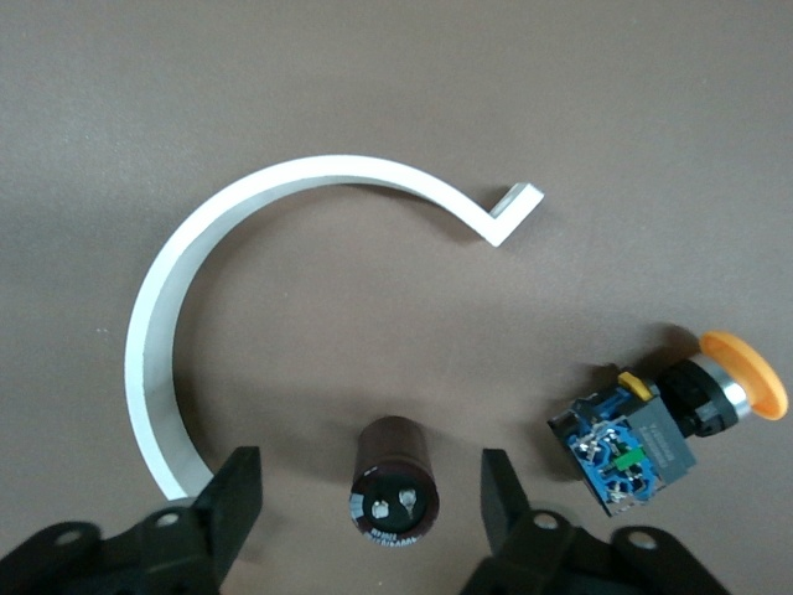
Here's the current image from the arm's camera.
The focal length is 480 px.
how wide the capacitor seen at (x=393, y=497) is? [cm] Looks like 2.6 centimeters.
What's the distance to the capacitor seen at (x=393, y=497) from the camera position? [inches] 5.9 inches.
